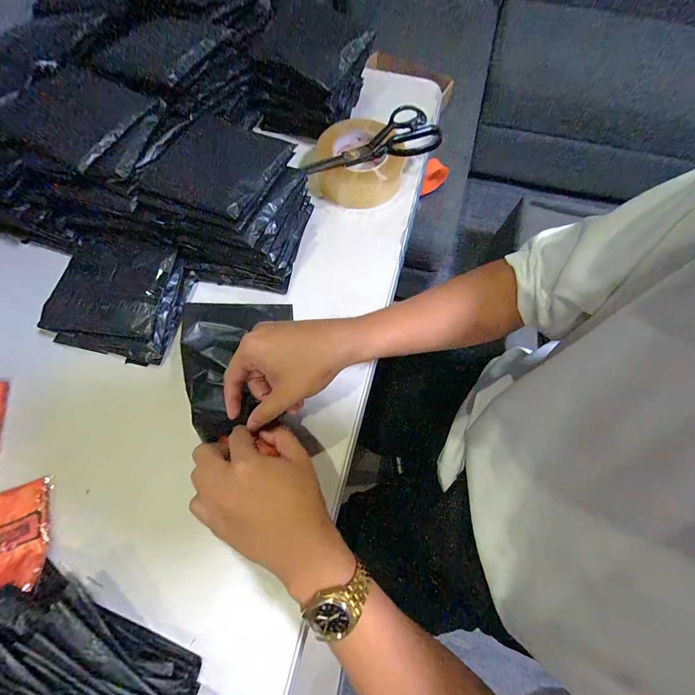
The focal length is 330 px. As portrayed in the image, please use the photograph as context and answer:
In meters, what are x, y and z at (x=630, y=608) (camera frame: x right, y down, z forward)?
(0.188, 0.173, 0.220)

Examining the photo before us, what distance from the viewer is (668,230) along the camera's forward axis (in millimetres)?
244

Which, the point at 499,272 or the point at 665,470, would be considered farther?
the point at 499,272

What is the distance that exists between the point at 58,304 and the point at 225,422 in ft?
0.85

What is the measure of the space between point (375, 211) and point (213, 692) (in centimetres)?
59.5

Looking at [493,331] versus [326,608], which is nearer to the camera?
[326,608]

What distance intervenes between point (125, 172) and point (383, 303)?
15.20 inches

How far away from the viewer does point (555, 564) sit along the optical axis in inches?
11.36

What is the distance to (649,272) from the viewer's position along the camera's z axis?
0.802 feet

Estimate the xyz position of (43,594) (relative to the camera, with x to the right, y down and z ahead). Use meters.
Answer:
(-0.283, 0.229, 0.307)

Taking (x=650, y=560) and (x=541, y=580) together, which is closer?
(x=650, y=560)

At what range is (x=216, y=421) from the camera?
0.35 m

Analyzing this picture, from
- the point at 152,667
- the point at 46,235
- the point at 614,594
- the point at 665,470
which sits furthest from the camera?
the point at 46,235

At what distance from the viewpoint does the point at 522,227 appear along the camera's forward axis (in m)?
1.12

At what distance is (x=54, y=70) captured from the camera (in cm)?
39.6

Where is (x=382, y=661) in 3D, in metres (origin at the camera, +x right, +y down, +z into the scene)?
(0.028, 0.251, 0.264)

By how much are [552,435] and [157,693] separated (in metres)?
0.42

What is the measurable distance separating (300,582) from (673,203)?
41.4 centimetres

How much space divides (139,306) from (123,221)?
0.357 ft

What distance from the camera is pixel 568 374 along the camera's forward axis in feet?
0.98

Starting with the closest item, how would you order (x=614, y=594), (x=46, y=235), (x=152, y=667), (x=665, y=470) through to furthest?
(x=665, y=470) < (x=614, y=594) < (x=152, y=667) < (x=46, y=235)

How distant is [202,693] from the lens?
12.30 inches

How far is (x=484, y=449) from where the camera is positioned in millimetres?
402
